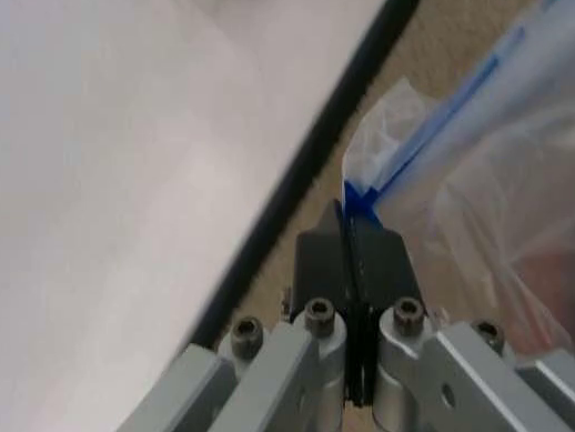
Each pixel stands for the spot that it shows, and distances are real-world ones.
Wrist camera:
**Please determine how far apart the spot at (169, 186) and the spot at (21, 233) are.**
10.2 cm

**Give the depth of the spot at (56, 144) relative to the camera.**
23.6 cm

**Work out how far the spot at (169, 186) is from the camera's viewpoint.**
30.9 cm

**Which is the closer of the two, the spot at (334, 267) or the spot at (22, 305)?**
The spot at (334, 267)

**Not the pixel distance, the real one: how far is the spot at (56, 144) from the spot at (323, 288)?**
21.1 cm

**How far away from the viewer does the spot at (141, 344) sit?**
37.5 cm

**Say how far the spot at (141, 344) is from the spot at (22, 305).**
12.4 cm

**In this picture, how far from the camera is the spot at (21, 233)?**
24.6 cm

